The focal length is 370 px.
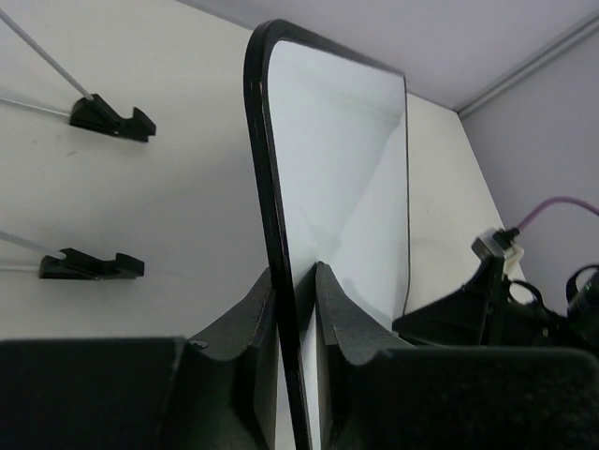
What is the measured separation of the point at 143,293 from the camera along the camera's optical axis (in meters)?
0.33

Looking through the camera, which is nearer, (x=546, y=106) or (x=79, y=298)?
(x=79, y=298)

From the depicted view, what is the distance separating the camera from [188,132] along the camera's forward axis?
42.0cm

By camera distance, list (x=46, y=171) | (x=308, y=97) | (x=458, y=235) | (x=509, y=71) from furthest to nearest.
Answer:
(x=509, y=71), (x=458, y=235), (x=46, y=171), (x=308, y=97)

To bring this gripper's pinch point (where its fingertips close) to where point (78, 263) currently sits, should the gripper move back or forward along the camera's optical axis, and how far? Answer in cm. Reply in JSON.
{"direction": "forward", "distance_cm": 12.8}

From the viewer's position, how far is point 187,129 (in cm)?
42.0

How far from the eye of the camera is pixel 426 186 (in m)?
0.70

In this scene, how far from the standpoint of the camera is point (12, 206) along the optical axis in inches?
11.47

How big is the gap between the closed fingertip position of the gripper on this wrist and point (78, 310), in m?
0.23

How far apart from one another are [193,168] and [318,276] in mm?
315

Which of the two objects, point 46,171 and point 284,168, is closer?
point 284,168

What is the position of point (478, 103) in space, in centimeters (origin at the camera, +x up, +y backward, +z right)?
(33.0, -94.6, 46.0)

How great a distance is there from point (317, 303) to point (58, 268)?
25.3 cm

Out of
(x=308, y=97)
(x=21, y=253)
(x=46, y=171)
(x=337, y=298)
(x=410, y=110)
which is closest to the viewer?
(x=337, y=298)

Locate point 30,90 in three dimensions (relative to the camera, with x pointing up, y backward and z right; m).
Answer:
(0.129, -0.334, -0.250)

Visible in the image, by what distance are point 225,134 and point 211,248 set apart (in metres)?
0.15

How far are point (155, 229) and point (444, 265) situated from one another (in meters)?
0.48

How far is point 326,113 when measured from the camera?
0.515ft

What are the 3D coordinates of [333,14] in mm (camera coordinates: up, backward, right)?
(353, -596, 52)

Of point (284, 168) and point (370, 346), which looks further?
point (284, 168)

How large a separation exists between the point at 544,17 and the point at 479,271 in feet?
2.15

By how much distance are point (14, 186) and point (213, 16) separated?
1.211 ft

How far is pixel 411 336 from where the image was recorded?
369mm

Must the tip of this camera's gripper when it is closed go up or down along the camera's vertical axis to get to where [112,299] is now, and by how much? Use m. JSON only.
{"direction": "down", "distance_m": 0.041}

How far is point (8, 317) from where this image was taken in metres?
0.27

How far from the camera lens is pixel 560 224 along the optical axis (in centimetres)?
80.4

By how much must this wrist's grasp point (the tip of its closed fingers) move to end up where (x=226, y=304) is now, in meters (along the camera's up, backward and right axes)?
(-0.056, -0.217, -0.074)
